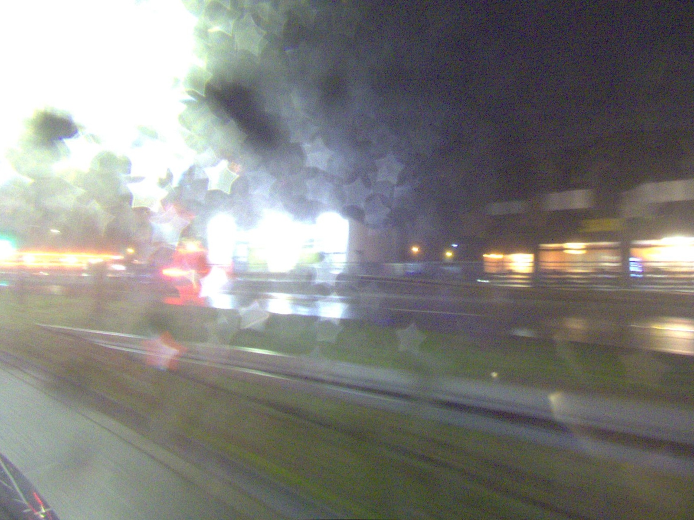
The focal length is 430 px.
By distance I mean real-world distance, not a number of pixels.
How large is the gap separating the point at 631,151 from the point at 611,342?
19.7m

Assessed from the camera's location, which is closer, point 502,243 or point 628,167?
point 628,167

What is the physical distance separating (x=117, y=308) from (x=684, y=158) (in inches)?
1023

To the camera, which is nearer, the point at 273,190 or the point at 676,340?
the point at 676,340

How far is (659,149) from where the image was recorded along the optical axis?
21.9 metres

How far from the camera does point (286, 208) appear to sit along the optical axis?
21.4 metres

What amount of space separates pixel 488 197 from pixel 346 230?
14.1 metres

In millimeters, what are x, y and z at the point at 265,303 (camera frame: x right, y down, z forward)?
(-2946, 1516, 15648)

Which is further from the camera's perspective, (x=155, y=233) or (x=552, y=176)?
(x=155, y=233)

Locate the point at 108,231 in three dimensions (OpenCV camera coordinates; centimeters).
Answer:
(-677, -78, 1232)

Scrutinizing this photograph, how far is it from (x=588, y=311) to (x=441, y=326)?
5686 mm

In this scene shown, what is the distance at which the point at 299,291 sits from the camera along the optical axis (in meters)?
19.8

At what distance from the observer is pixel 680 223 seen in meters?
21.4

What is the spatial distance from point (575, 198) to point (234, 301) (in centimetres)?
1925

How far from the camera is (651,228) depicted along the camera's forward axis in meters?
22.0

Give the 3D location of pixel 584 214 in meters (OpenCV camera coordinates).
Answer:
(13.09, -2.42, 23.65)

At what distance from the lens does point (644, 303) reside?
39.8 feet

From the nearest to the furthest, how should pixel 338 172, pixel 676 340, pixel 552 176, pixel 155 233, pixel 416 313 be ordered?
pixel 676 340
pixel 416 313
pixel 338 172
pixel 552 176
pixel 155 233

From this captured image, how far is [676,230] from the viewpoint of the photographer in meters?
21.5

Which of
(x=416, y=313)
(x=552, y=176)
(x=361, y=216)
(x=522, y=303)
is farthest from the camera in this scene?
(x=361, y=216)

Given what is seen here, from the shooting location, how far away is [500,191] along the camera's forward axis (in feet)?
85.9

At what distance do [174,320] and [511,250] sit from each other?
68.7ft

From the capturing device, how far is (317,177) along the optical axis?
1984 centimetres
